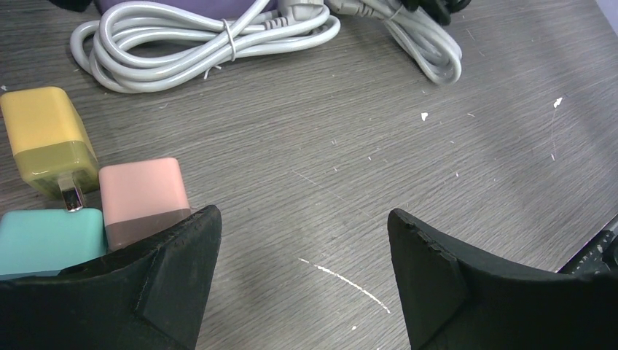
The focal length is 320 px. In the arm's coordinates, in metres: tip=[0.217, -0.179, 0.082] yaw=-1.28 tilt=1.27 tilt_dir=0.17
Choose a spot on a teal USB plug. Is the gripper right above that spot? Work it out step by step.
Teal USB plug: pixel (52, 238)
Spot straight below the gripper: (266, 239)
Gap right in the image ≈ -0.107 m
Gap up in the image ≈ -0.012 m
Image right, in the arm's axes = (cos(yaw), sin(yaw)) = (cos(-1.28), sin(-1.28)) = (0.287, -0.958)
Image up, in the arm's axes = (-sin(yaw), cos(yaw)) = (0.958, 0.287)
Move = gap right × image right + gap up × image up = -0.107 × (0.287, -0.958) + (-0.012) × (0.958, 0.287) = (-0.042, 0.099) m
Goal = tip + move = (0.217, -0.179) + (-0.042, 0.099) = (0.175, -0.080) m
Length of the move = √((-0.042)² + 0.099²) = 0.108 m
Lined up (within 0.02 m)? 0.108 ≥ 0.02, so no
